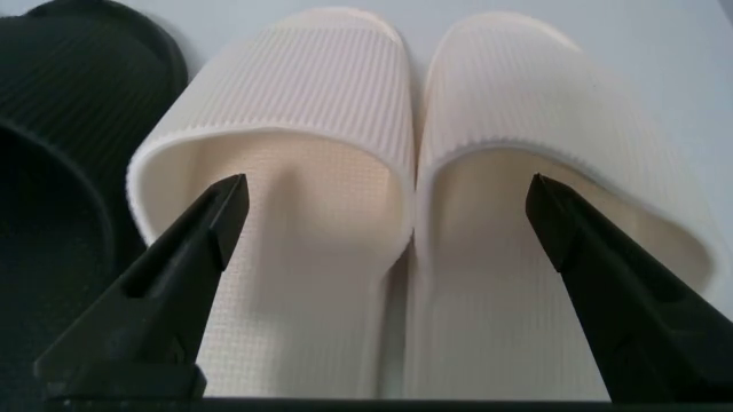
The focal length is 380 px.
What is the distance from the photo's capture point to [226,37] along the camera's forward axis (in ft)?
0.69

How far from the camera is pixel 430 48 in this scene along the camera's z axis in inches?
8.56

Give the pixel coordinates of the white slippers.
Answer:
(332, 115)

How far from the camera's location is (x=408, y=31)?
210 millimetres

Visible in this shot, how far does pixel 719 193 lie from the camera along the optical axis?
0.22m

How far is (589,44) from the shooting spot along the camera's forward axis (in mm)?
223
